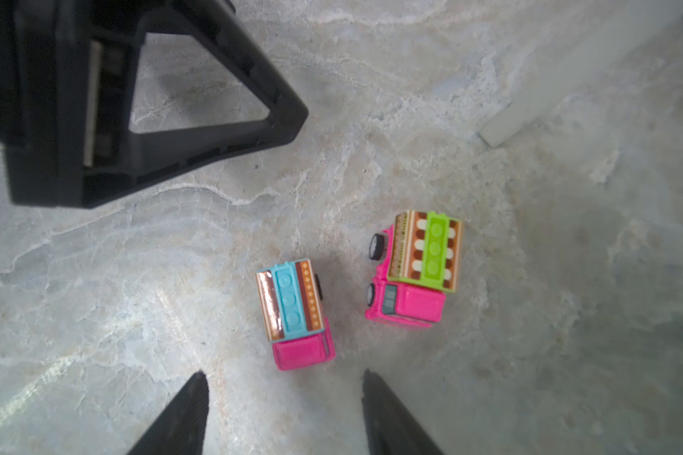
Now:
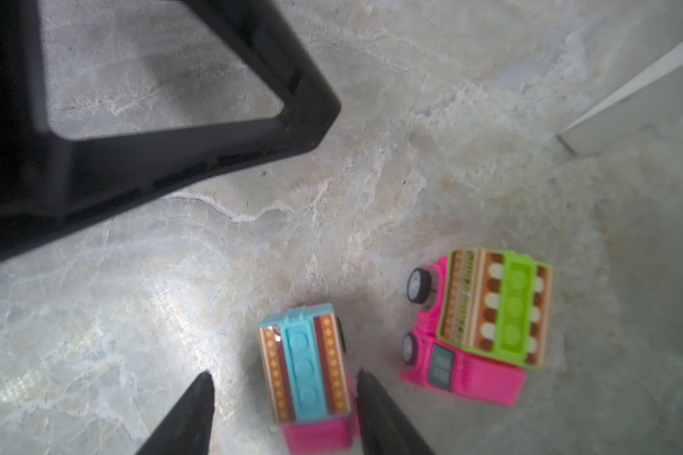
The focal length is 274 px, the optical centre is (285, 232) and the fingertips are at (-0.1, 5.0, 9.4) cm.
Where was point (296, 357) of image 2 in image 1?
[283, 291]
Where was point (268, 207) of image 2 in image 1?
[260, 192]
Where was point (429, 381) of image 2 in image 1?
[382, 312]
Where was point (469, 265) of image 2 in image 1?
[404, 221]
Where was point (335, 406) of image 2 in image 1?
[312, 324]
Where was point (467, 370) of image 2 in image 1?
[404, 295]
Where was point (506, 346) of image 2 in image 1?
[429, 275]
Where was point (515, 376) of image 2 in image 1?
[437, 297]
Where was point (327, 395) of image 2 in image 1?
[306, 317]
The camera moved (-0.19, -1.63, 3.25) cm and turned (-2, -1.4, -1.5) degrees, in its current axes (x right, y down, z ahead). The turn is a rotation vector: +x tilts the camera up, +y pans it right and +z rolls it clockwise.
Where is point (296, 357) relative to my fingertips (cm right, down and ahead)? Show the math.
Same point in image 1: (283, 291)
Lens distortion: small
With the camera's turn undone = (283, 291) rotated by (2, 1.4, 1.5) degrees = (288, 281)
Parallax in y = 281 − 357 = -76 px
Pixels from centre = 281 − 232 = 49 px
Depth = (focal length × move down − pixels from centre × move ahead) ÷ parallax = (274 × (-1.63) − 49 × 3.25) ÷ (-76) = (-446.62 − 159.25) ÷ (-76) = -605.87 ÷ (-76) = 8.0 cm
Right of the camera ≈ 0.4 cm
Down from the camera ≈ 3.4 cm
Offset = (right, down, depth) − fingertips = (0.4, 3.4, 8.0) − (-0.1, 5.0, 9.4) = (0.5, -1.6, -1.4) cm
Between the fingers? no
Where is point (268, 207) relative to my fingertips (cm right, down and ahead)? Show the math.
Same point in image 1: (260, 192)
Lens distortion: small
With the camera's turn undone = (260, 192) rotated by (2, 1.4, 1.5) degrees = (268, 182)
Parallax in y = 182 − 207 = -25 px
Pixels from centre = 182 − 232 = -50 px
Depth = (focal length × move down − pixels from centre × move ahead) ÷ parallax = (274 × (-1.63) − (-50) × 3.25) ÷ (-25) = (-446.62 − (-162.5)) ÷ (-25) = -284.12 ÷ (-25) = 11.4 cm
Right of the camera = (x − centre x) × depth ÷ focal length = (268 − 285) × 11.4 ÷ 274 = -0.7 cm
Down from the camera = (y − centre y) × depth ÷ focal length = (207 − 232) × 11.4 ÷ 274 = -1.0 cm
Offset = (right, down, depth) − fingertips = (-0.7, -1.0, 11.4) − (-0.1, 5.0, 9.4) = (-0.6, -6.0, 2.0) cm
Between the fingers? no
